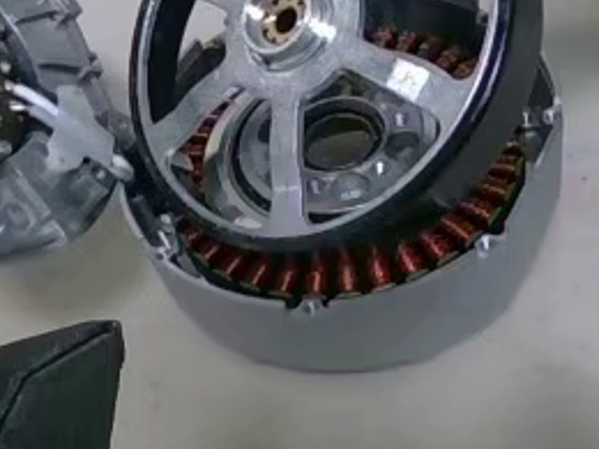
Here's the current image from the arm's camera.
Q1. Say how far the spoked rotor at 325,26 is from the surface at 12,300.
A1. 88 millimetres

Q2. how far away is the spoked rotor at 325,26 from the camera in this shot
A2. 158 millimetres

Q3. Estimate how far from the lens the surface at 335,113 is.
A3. 165 millimetres

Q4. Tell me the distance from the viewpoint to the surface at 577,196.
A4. 186 millimetres

